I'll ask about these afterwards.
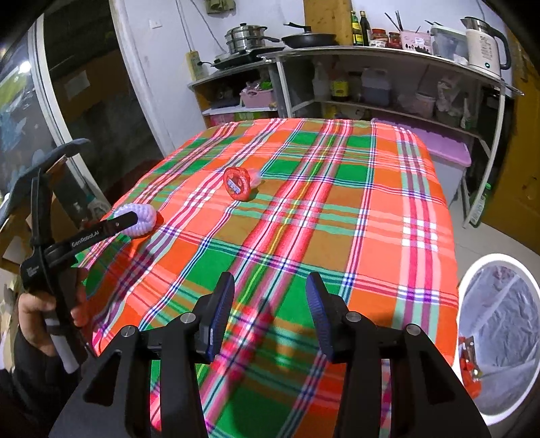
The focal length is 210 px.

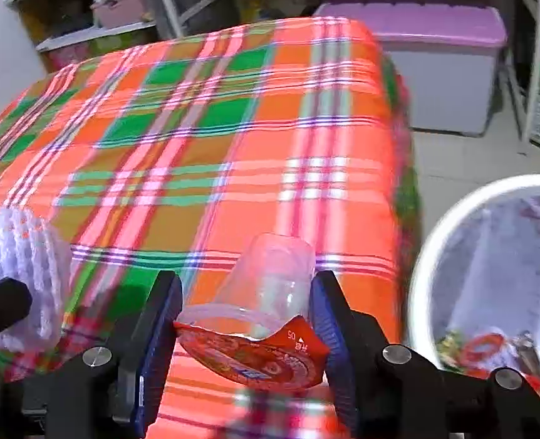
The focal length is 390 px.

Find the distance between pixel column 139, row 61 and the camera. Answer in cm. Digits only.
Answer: 48.6
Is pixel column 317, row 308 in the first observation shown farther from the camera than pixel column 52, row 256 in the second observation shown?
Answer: No
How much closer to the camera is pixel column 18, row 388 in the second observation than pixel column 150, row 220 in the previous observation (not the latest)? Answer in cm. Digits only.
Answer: 19.5
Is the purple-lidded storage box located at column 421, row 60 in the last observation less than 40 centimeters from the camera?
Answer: No
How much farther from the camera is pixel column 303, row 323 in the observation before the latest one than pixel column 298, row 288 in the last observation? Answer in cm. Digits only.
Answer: 3.1
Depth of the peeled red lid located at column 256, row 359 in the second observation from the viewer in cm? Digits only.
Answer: 10.2
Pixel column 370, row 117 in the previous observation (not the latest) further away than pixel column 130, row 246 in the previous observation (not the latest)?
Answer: Yes
